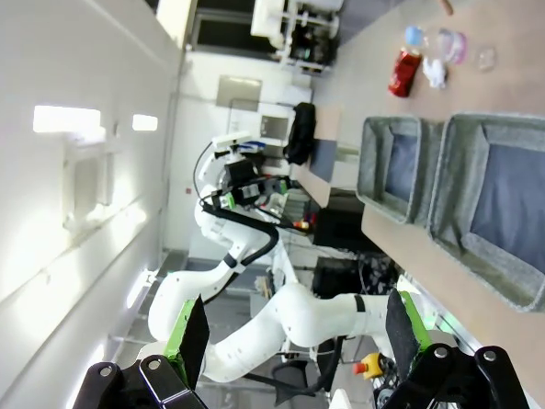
- camera range to point (359, 43): 3.4 meters
- more distant of point (130, 187) / point (429, 130): point (130, 187)
- point (232, 160)/point (27, 404) closer to camera: point (232, 160)
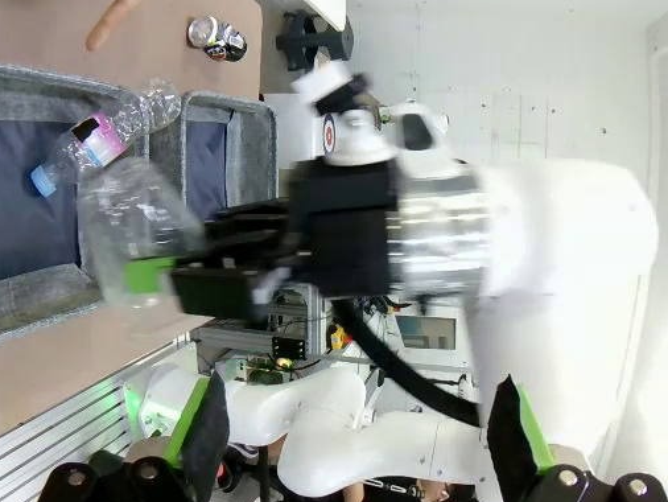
- camera range to point (504, 156): 3.1 meters
- more distant of point (531, 181) / point (56, 252): point (56, 252)
- point (16, 361)/point (607, 19) closer to camera: point (16, 361)
